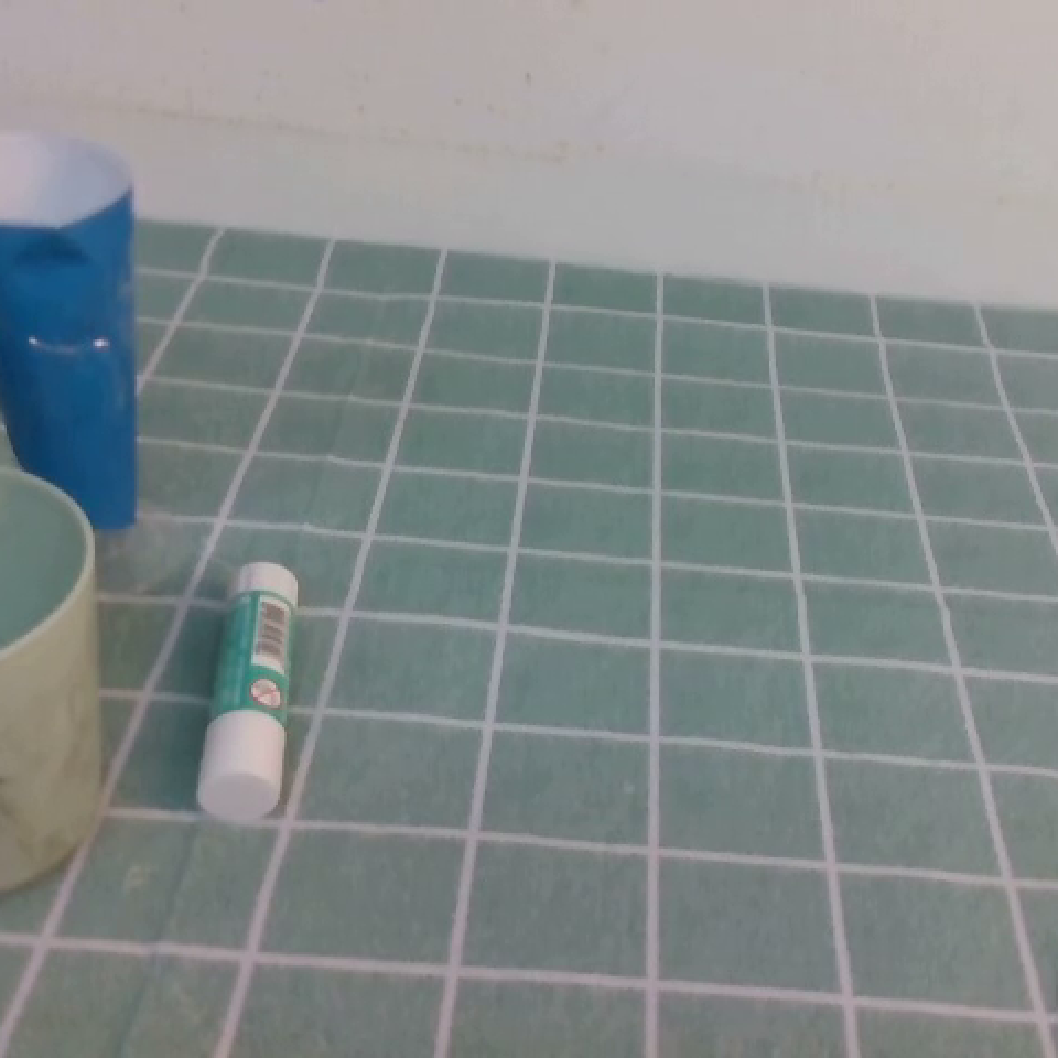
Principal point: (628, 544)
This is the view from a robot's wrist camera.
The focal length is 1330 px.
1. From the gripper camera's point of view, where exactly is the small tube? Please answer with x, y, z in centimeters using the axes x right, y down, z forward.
-9.6, 5.4, 33.0
